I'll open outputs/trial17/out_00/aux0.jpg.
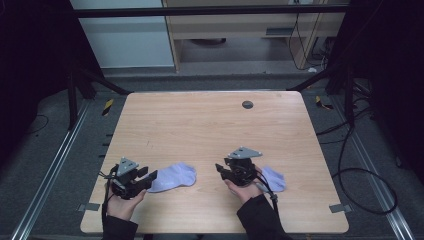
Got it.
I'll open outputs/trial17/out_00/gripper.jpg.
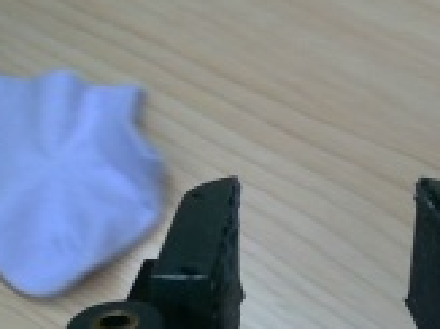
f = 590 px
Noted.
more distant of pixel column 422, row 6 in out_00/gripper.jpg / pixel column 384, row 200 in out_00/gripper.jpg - pixel column 422, row 6 in out_00/gripper.jpg
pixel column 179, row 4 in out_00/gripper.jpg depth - 29.0 cm
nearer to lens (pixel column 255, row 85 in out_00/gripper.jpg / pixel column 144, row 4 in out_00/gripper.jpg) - pixel column 255, row 85 in out_00/gripper.jpg
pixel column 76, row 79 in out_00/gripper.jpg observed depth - 25.4 cm
